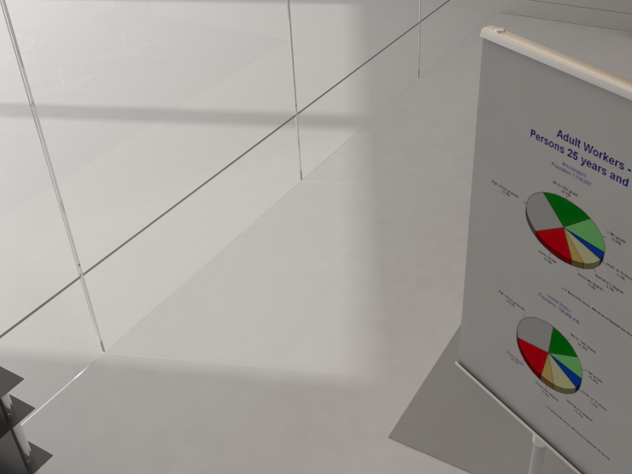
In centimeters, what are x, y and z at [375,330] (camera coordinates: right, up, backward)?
(31, -48, -395)

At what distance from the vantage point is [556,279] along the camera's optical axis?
1.78m

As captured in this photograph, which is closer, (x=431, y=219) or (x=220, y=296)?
(x=220, y=296)

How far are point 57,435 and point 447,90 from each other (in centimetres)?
415

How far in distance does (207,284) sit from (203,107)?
3.30 ft

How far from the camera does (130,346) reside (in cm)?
395

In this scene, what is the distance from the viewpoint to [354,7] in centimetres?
515

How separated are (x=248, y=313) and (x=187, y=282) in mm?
468

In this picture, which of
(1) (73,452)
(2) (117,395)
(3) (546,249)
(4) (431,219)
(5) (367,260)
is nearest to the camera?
(3) (546,249)

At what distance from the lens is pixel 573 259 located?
67.2 inches

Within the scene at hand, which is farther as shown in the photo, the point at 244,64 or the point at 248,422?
the point at 244,64

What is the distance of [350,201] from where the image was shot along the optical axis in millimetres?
4946

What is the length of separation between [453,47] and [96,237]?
4.43m

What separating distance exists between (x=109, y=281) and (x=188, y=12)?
139 centimetres

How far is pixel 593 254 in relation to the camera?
1649 millimetres

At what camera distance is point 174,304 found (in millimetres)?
4202

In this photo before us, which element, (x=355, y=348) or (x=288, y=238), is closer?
(x=355, y=348)

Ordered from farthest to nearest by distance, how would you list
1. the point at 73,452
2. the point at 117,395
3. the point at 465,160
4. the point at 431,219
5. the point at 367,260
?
1. the point at 465,160
2. the point at 431,219
3. the point at 367,260
4. the point at 117,395
5. the point at 73,452

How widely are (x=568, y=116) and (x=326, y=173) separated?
12.2 ft

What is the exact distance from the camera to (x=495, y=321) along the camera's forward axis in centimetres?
206

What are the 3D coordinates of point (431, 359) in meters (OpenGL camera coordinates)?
(0.57, -0.60, -3.76)

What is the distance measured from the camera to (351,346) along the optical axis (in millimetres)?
3862

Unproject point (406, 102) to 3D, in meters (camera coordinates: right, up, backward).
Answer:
(0.74, 1.10, -6.10)
